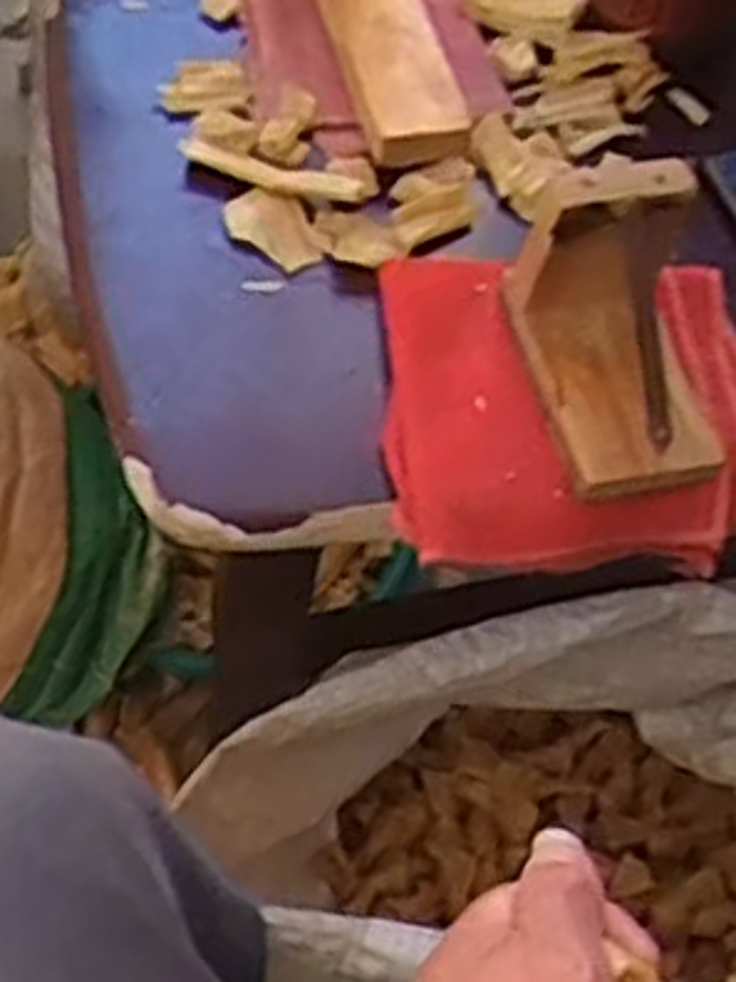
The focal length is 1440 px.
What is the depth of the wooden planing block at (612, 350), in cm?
56.5
